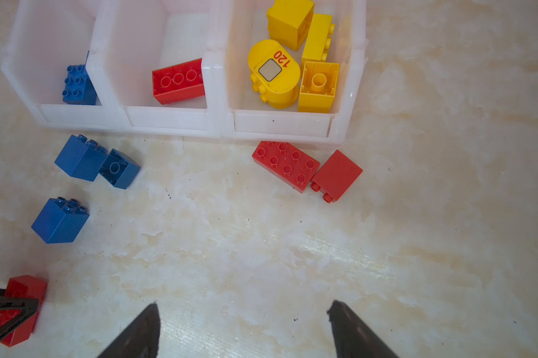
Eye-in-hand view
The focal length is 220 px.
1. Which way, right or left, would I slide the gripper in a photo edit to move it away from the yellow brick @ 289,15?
Left.
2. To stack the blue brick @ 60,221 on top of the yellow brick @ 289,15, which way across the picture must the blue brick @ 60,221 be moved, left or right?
Right.
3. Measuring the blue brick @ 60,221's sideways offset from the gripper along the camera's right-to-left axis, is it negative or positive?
Positive.
